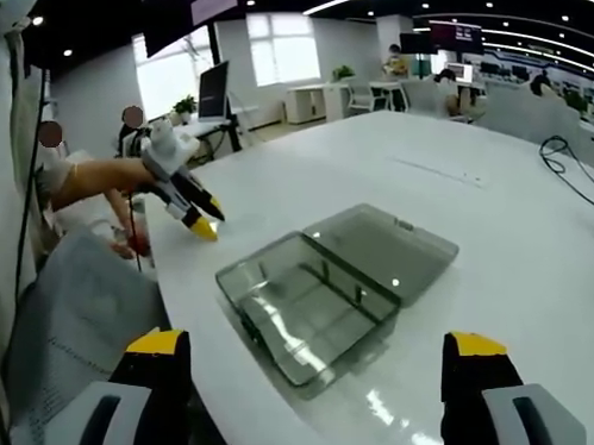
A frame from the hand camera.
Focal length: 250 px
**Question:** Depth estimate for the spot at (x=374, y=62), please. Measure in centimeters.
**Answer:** 531.3 cm.

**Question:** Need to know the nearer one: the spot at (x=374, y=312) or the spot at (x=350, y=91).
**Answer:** the spot at (x=374, y=312)

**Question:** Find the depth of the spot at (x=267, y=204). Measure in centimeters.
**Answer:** The spot at (x=267, y=204) sits about 48.8 cm away.

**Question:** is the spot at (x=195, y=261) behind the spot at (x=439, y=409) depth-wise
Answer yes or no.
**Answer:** yes

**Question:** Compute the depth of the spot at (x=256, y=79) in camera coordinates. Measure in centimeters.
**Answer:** Close to 437.1 cm.

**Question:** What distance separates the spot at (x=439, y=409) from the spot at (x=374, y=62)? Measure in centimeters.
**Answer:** Around 695.8 cm.

